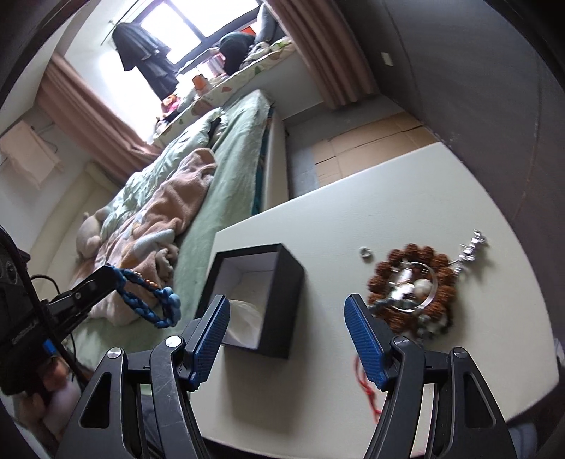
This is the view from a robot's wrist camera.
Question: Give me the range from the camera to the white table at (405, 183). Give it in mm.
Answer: Somewhere near 251 mm.

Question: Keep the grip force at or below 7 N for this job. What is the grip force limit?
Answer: 7 N

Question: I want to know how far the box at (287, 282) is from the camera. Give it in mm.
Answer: The depth is 229 mm.

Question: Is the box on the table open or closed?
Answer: Open

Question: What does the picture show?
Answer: A gripper reaches over a white table holding a dark box and some jewelry, with an unmade bed and a window behind it.

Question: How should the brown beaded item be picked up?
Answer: Gently, without pulling on it

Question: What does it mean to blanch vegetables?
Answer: Boil briefly, then cool in ice water

